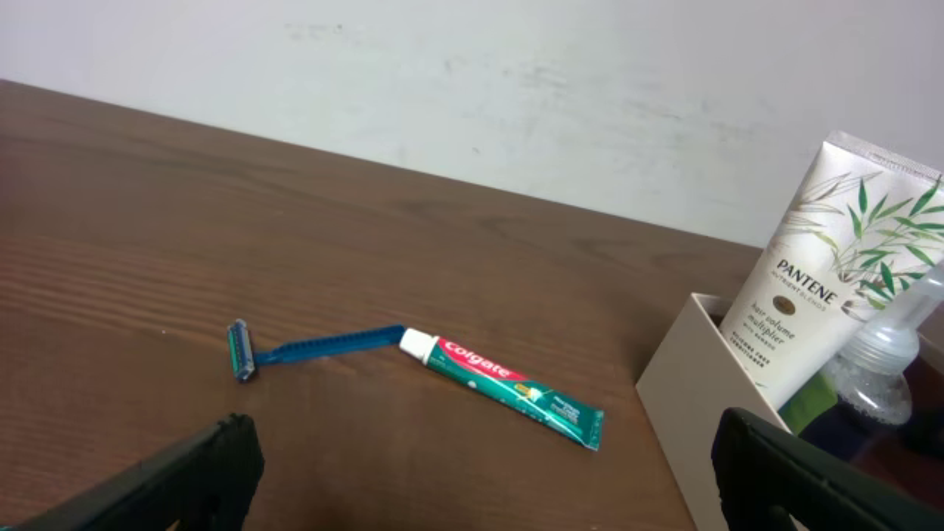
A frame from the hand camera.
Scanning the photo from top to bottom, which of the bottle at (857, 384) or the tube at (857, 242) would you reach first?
the tube
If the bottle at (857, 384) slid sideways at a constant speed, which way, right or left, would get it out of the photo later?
left
